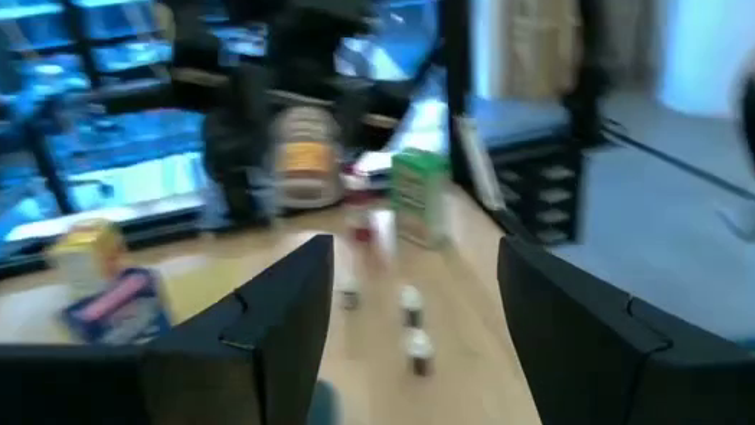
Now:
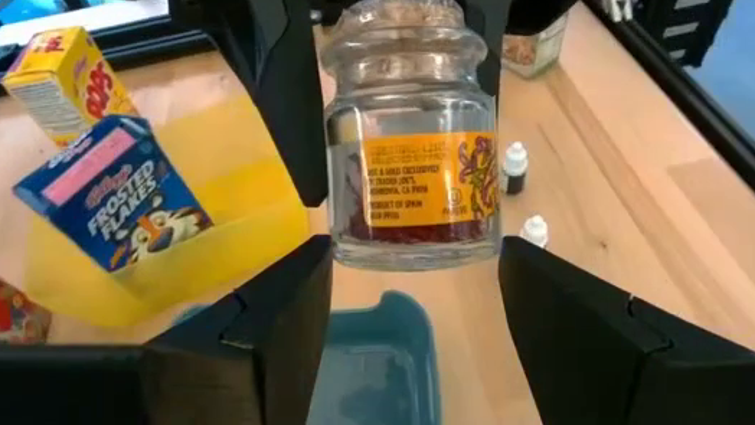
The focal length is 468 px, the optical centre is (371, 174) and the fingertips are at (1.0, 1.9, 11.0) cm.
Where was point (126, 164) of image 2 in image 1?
[140, 297]
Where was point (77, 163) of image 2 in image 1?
[107, 294]
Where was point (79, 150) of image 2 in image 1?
[108, 287]
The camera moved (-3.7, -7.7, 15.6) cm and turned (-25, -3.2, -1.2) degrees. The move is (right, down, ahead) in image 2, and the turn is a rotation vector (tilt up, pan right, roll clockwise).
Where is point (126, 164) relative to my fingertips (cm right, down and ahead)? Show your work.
Same point in image 1: (140, 297)
Lens distortion: small
Corrected for the turn = (140, 297) rotated by (25, 3.2, 1.2) degrees = (175, 84)
Shift in y = 84 - 164 = -80 px
Pixels from centre = 84 - 174 = -90 px
Depth = (focal length * move down - pixels from centre * move ahead) / shift = (468 * (-7.7) - (-90) * 15.6) / (-80) = (-3603.6 - (-1404)) / (-80) = -2199.6 / (-80) = 27.5 cm
Right of the camera ≈ -14.6 cm
Down from the camera ≈ -0.6 cm
Offset = (right, down, depth) - fingertips = (-14.6, -0.6, 27.5) - (1.0, 1.9, 11.0) = (-15.6, -2.5, 16.5) cm
Between the fingers? no
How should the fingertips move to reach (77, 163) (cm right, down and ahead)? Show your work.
Same point in image 1: (107, 294)
Lens distortion: small
Corrected for the turn = (107, 294) rotated by (25, 3.2, 1.2) degrees = (143, 81)
Shift in y = 81 - 163 = -82 px
Pixels from centre = 81 - 174 = -93 px
Depth = (focal length * move down - pixels from centre * move ahead) / shift = (468 * (-7.7) - (-93) * 15.6) / (-82) = (-3603.6 - (-1450.8)) / (-82) = -2152.8 / (-82) = 26.3 cm
Right of the camera ≈ -16.8 cm
Down from the camera ≈ -0.6 cm
Offset = (right, down, depth) - fingertips = (-16.8, -0.6, 26.3) - (1.0, 1.9, 11.0) = (-17.8, -2.5, 15.3) cm
Between the fingers? no
